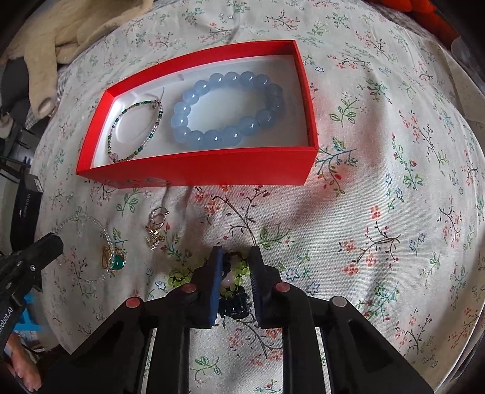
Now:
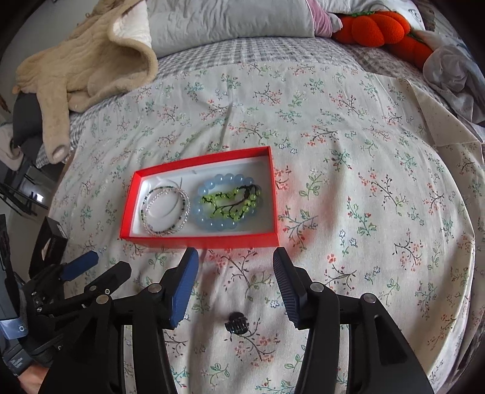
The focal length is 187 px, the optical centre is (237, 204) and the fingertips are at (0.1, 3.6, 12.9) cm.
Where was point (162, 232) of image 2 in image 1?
[126, 158]
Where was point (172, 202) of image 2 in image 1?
[147, 119]
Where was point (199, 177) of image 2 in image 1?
[187, 83]
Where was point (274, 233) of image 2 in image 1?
[309, 147]
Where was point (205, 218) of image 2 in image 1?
[189, 131]
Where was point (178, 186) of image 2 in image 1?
[159, 98]
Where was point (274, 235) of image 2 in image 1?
[308, 150]
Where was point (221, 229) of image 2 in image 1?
[214, 145]
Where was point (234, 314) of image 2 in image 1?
[230, 288]
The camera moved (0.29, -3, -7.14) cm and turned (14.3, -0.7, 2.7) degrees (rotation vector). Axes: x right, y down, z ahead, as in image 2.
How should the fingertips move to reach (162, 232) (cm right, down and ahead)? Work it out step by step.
Match in image 1: (126, 158)
Lens distortion: too large to triangulate
Estimated depth ≈ 19.6 cm
Right of the camera ≈ -8.4 cm
Down from the camera ≈ 3.1 cm
From the fingertips = (right, down, depth) - fingertips = (-8.4, 3.1, 19.6) - (0.1, 3.6, 12.9) = (-8.5, -0.5, 6.7) cm
Would closing now pinch that exact spot? no
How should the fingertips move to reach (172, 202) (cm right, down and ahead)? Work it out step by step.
Match in image 1: (147, 119)
Lens distortion: too large to triangulate
Estimated depth ≈ 21.7 cm
Right of the camera ≈ -7.9 cm
Down from the camera ≈ -0.3 cm
From the fingertips = (right, down, depth) - fingertips = (-7.9, -0.3, 21.7) - (0.1, 3.6, 12.9) = (-8.0, -3.9, 8.8) cm
Would closing now pinch that exact spot? no
